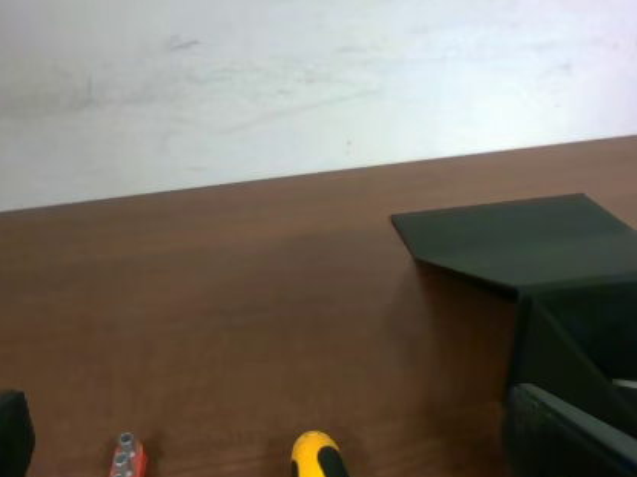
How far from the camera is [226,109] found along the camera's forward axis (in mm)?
587

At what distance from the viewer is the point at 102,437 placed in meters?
0.297

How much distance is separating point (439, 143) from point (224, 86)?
0.930ft

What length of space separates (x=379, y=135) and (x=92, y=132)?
0.352 metres

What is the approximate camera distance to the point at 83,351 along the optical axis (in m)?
0.366

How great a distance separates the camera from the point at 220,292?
1.408 feet

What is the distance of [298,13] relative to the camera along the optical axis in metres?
0.549

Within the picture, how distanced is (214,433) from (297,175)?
1.313ft

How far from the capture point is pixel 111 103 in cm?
56.0

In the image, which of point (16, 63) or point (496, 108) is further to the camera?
point (496, 108)

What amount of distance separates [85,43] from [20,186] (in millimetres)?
199

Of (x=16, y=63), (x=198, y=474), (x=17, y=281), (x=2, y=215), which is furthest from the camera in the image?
(x=2, y=215)

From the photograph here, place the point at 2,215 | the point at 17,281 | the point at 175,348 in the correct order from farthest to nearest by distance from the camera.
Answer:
1. the point at 2,215
2. the point at 17,281
3. the point at 175,348

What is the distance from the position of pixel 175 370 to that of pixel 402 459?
0.541ft

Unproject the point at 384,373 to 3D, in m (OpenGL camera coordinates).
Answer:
(0.043, -0.091, -0.340)

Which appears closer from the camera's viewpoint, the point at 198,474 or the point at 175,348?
the point at 198,474

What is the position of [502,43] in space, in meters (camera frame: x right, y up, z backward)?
(0.216, 0.230, -0.608)

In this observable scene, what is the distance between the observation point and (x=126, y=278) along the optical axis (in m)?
0.454

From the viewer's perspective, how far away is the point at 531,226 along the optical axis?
50.1cm

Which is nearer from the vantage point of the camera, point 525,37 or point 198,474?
point 198,474

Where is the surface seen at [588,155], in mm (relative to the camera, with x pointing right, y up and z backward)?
(333, 103, -650)

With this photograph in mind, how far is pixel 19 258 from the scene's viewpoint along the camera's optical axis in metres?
0.494

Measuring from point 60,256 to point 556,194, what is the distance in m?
0.531
